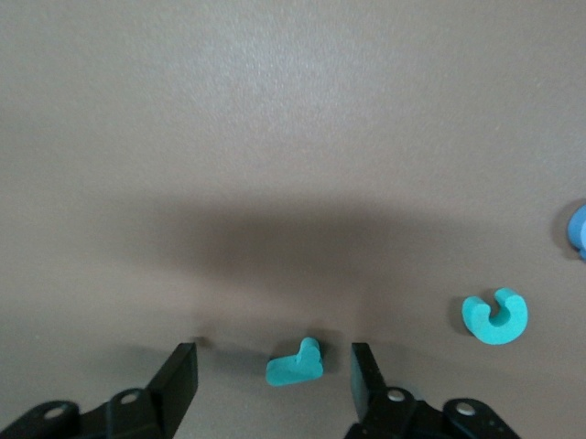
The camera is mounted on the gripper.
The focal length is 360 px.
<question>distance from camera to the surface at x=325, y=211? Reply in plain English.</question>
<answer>The surface at x=325, y=211 is at a depth of 0.149 m.</answer>
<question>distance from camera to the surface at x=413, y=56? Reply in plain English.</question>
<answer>The surface at x=413, y=56 is at a depth of 0.138 m.</answer>
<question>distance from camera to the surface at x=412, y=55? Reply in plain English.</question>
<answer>The surface at x=412, y=55 is at a depth of 0.138 m.</answer>
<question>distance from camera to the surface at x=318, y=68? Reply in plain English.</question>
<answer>The surface at x=318, y=68 is at a depth of 0.138 m.</answer>
